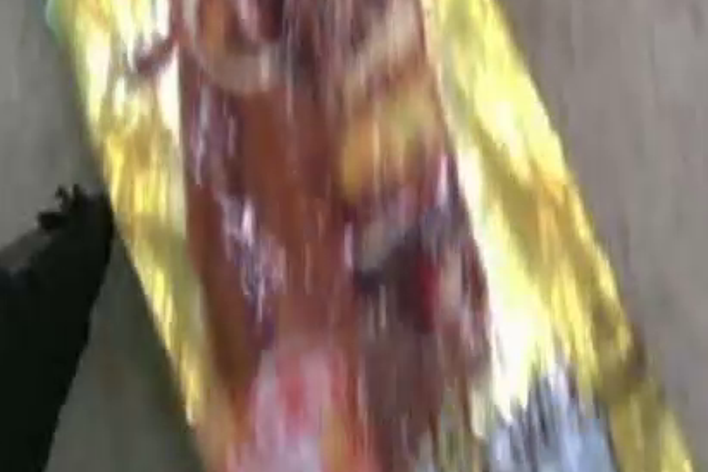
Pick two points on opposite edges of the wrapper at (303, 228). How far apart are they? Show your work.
True size ≈ 6.5 cm
Opposite edges: (143, 293), (554, 128)
Apparent size = √((554 − 143)² + (293 − 128)²) = 443 px
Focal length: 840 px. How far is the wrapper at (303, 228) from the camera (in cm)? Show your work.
Distance = focal length × true size / apparent size = 840 × 6.5 / 443 = 12.3 cm
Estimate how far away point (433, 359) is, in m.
0.115
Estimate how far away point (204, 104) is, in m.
0.121
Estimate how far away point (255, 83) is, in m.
0.122
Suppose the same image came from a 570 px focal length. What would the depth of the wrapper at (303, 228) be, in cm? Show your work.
Distance = focal length × true size / apparent size = 570 × 6.5 / 443 = 8.4 cm
